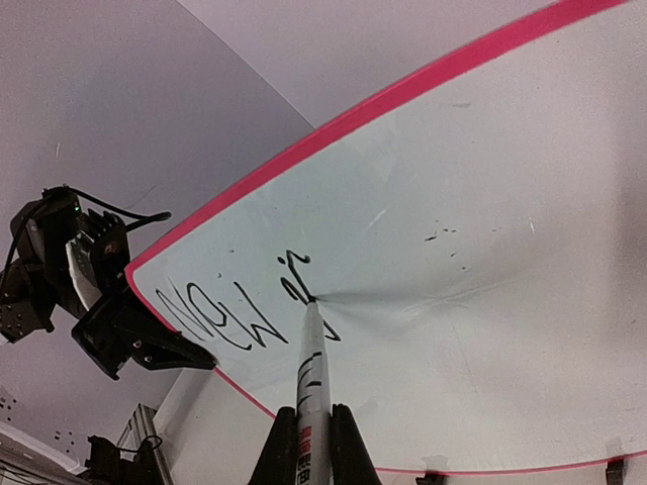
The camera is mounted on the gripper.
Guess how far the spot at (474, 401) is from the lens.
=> 16.5 centimeters
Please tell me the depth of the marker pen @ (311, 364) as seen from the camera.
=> 10.9 centimeters
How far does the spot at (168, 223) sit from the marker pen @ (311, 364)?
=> 62.9 centimeters
